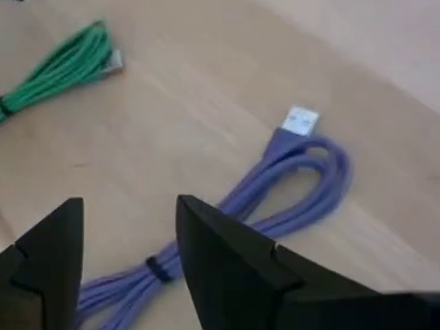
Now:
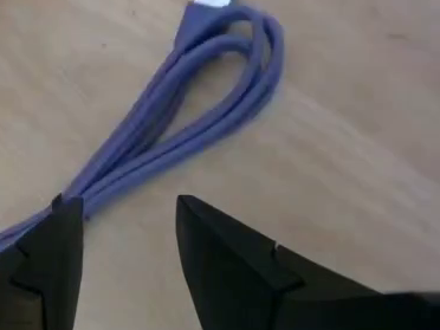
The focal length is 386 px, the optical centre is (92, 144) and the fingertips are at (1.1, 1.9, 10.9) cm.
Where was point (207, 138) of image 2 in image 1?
[281, 230]
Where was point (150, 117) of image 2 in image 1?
[239, 206]
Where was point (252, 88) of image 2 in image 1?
[322, 199]
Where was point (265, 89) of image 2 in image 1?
[332, 201]
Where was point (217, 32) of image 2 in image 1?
[297, 152]
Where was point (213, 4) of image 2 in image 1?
[296, 131]
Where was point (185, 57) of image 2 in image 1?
[271, 167]
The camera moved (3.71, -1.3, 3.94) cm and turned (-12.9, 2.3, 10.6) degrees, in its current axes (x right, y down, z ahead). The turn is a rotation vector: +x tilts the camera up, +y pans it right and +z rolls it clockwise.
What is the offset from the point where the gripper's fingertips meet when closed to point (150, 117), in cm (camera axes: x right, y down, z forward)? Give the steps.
In image 1: (239, 206)
Lens distortion: small
Without the rotation = (239, 206) rotated by (12.9, -2.3, -10.6) degrees = (222, 93)
Shift in x = 222 - 150 = 72 px
Pixels from centre = 222 - 92 = 130 px
Depth = (focal length * move right - pixels from centre * move ahead) / shift = (386 * 3.71 - 130 * 3.94) / 72 = (1432.06 - 512.2) / 72 = 919.86 / 72 = 12.8 cm
Right of the camera = (x - centre x) * depth / focal length = (150 - 92) * 12.8 / 386 = 1.9 cm
Down from the camera = (y - centre y) * depth / focal length = (117 - 144) * 12.8 / 386 = -0.9 cm
Offset = (right, down, depth) - fingertips = (1.9, -0.9, 12.8) - (1.1, 1.9, 10.9) = (0.8, -2.8, 1.9) cm
Is that point where the fingertips would close? no
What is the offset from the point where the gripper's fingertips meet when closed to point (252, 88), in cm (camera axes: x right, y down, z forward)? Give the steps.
In image 1: (322, 199)
Lens distortion: small
Without the rotation = (322, 199) rotated by (12.9, -2.3, -10.6) degrees = (301, 71)
Shift in x = 301 - 252 = 49 px
Pixels from centre = 301 - 92 = 209 px
Depth = (focal length * move right - pixels from centre * move ahead) / shift = (386 * 3.71 - 209 * 3.94) / 49 = (1432.06 - 823.46) / 49 = 608.6 / 49 = 12.4 cm
Right of the camera = (x - centre x) * depth / focal length = (252 - 92) * 12.4 / 386 = 5.1 cm
Down from the camera = (y - centre y) * depth / focal length = (88 - 144) * 12.4 / 386 = -1.8 cm
Offset = (right, down, depth) - fingertips = (5.1, -1.8, 12.4) - (1.1, 1.9, 10.9) = (4.0, -3.7, 1.5) cm
Is that point where the fingertips would close? no
